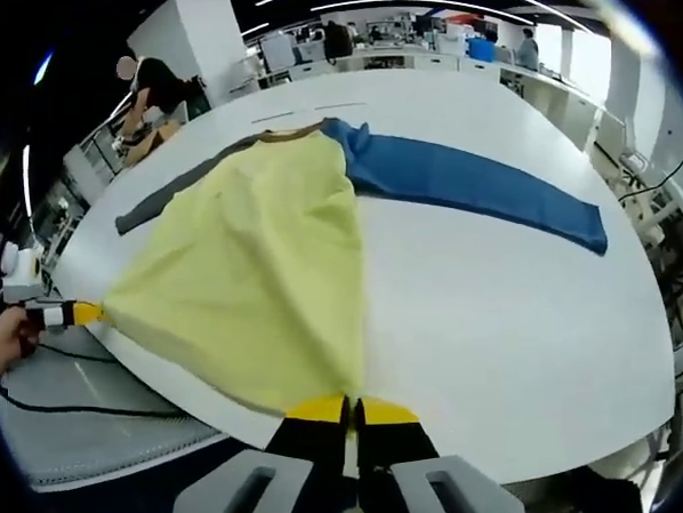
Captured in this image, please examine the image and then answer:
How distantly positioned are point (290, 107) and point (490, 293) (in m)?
0.61

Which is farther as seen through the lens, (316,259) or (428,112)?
(428,112)

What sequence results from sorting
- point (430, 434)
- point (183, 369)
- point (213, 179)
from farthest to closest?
1. point (213, 179)
2. point (183, 369)
3. point (430, 434)

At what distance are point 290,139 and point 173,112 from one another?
4.623 feet

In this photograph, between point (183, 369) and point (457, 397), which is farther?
point (183, 369)

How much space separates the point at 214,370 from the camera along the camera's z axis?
14.3 centimetres

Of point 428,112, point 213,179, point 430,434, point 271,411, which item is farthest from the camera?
point 428,112

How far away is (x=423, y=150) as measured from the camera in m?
0.27

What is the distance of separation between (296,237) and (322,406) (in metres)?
0.14

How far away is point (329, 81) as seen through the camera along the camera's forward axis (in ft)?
2.35

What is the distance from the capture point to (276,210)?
217 millimetres

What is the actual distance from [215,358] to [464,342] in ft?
0.56

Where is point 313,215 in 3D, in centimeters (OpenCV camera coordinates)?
(-2.5, -3.8, 21.7)

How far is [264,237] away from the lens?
195 mm

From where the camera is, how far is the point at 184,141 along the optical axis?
0.69 meters

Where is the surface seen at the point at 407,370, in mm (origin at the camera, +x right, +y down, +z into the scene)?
(39, 67, 127)

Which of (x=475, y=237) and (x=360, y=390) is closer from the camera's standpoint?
(x=360, y=390)

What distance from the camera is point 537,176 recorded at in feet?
0.72

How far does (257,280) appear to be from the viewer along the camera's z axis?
179mm

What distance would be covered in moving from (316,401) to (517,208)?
236 millimetres

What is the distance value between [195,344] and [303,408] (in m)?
0.12

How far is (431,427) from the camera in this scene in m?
0.10

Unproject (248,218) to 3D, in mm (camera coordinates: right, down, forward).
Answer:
(-89, -38, 220)
